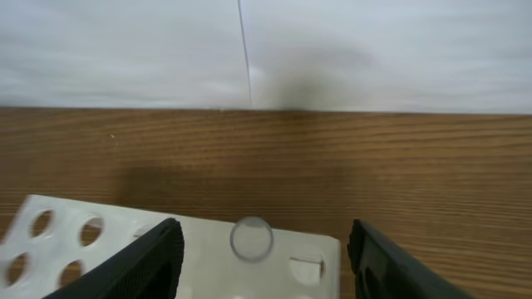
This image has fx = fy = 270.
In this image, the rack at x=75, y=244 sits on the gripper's left.
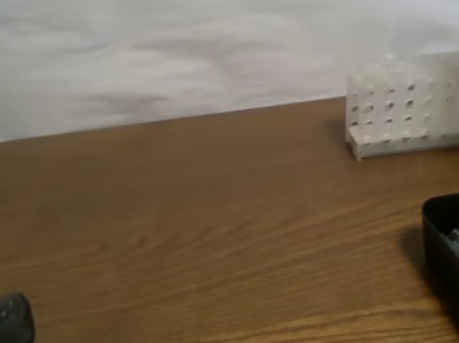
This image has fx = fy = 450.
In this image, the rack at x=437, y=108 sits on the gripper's right.
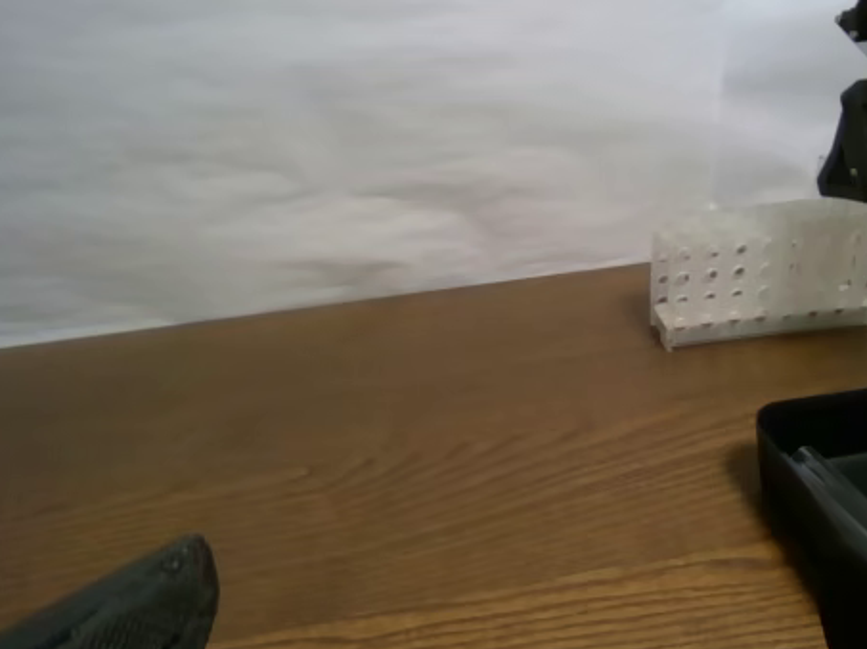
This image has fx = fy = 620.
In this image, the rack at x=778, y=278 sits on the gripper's right.
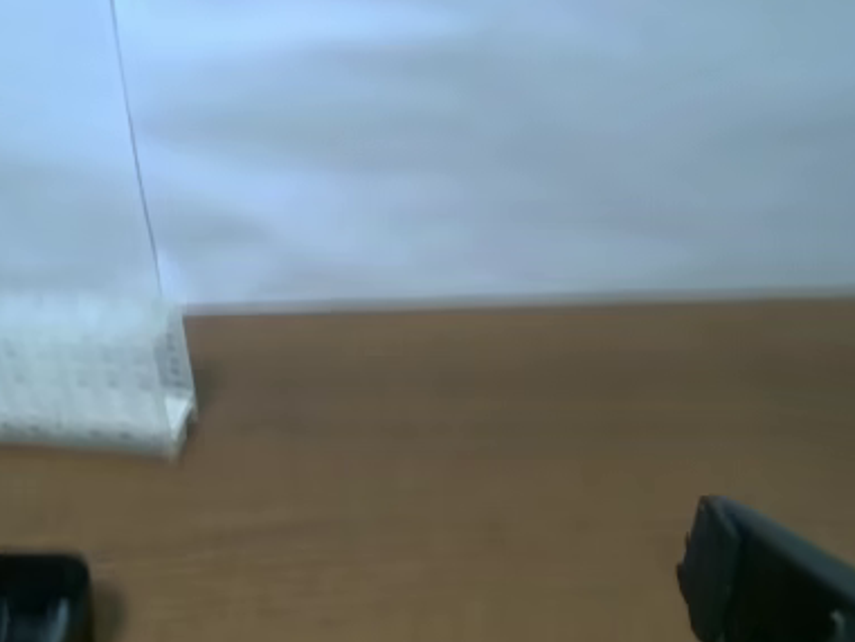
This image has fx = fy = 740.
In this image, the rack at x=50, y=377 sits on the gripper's left.
